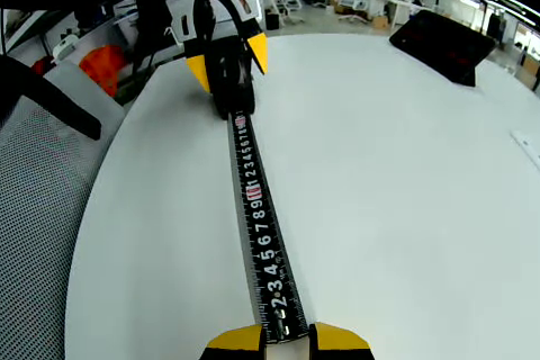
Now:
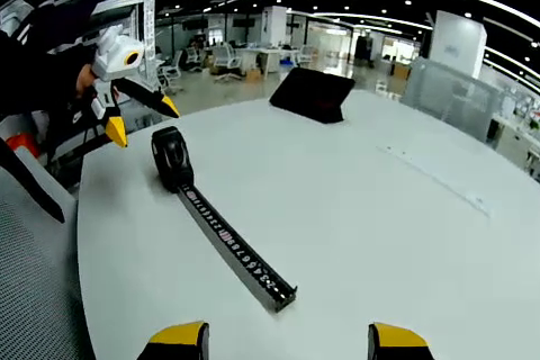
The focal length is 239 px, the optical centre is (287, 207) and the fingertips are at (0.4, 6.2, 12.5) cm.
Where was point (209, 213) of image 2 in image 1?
[249, 150]
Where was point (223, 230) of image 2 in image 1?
[255, 180]
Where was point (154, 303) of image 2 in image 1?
[142, 265]
